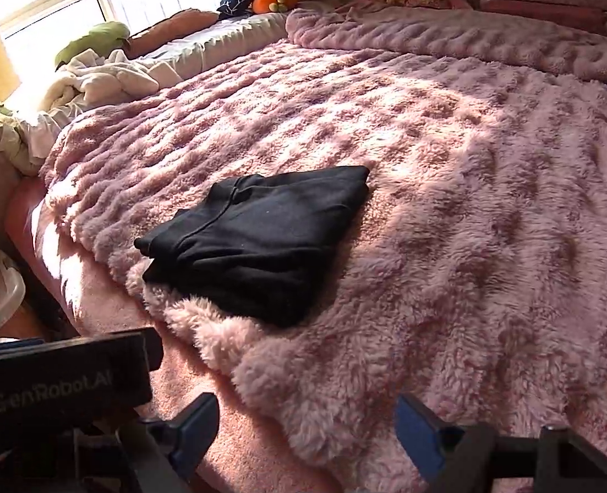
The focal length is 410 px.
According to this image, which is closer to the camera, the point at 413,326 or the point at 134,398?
the point at 134,398

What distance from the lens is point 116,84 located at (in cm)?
119.7

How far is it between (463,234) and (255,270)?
199 mm

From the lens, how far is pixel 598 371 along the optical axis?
226mm

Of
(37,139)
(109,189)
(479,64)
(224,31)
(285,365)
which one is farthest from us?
(224,31)

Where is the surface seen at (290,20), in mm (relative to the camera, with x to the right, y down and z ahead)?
(-50, -889, 1450)

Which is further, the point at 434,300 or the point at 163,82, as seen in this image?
the point at 163,82

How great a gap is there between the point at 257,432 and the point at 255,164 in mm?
419

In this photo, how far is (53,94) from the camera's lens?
1.201 metres

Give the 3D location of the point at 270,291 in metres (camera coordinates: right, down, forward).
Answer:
(-0.029, 0.039, 0.360)

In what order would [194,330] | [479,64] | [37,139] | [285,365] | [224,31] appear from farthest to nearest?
1. [224,31]
2. [37,139]
3. [479,64]
4. [194,330]
5. [285,365]

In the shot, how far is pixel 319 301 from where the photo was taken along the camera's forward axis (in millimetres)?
359

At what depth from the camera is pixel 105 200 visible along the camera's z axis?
25.64 inches

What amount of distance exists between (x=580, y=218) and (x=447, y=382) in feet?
0.781

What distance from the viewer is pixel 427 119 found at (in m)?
0.599

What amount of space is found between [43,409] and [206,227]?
1.344ft

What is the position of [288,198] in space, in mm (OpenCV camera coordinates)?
(-17, -55, 472)

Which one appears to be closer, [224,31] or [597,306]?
[597,306]

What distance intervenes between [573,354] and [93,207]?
0.706 m

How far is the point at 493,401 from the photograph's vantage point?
23.6cm

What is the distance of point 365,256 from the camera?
385 millimetres

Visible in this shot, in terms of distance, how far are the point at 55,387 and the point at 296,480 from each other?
24.2 centimetres

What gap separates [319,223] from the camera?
0.411 m
